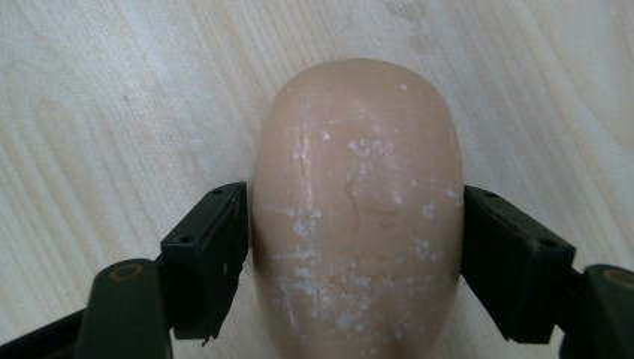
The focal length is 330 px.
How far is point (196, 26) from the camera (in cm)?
10.0
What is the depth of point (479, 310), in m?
0.112
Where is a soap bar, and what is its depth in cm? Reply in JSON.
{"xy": [358, 202], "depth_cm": 6.9}
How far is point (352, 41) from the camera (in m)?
0.102
